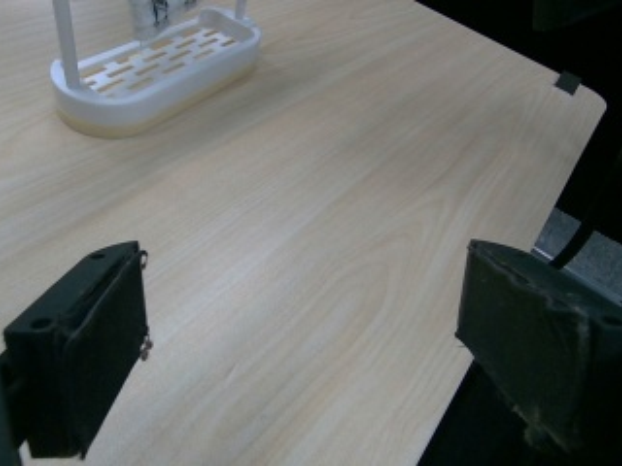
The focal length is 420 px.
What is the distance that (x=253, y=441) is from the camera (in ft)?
0.525

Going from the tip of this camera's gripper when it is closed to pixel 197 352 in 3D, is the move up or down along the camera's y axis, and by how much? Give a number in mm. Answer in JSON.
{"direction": "down", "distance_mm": 43}

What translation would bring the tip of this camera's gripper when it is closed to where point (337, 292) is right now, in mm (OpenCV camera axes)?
(14, 23, 102)

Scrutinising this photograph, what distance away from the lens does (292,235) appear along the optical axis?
0.761 feet

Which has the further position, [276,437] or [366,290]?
[366,290]

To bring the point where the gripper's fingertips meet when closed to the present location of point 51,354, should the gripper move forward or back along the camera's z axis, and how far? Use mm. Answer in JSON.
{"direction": "back", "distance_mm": 57}

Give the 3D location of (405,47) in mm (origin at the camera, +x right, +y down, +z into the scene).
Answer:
(93, -185, 430)

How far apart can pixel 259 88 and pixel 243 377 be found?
223 mm

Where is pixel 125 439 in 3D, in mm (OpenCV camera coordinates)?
(-68, 76, 147)

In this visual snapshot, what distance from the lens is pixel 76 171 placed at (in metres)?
0.219

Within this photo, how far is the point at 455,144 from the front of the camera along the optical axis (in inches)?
13.27

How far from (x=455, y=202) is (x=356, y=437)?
0.174 meters

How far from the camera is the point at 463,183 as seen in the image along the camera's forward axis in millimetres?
306

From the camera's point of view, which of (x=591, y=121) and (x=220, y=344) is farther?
(x=591, y=121)

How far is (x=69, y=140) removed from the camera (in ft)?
0.760

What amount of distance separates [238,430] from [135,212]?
0.120 metres

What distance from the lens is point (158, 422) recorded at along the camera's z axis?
0.506ft

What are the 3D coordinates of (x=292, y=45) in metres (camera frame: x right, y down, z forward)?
(-0.017, -0.167, 0.374)

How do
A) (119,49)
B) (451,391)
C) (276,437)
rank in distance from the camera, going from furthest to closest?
(119,49)
(451,391)
(276,437)

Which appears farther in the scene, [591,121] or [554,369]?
[591,121]

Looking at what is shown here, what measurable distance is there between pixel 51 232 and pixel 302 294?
12.5 centimetres

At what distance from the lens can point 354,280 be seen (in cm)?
22.4

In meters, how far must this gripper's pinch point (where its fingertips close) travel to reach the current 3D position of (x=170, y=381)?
0.091

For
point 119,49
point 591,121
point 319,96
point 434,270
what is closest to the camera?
point 434,270

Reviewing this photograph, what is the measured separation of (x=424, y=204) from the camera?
0.919 ft

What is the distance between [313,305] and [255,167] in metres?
0.099

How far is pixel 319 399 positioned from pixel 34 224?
15.7cm
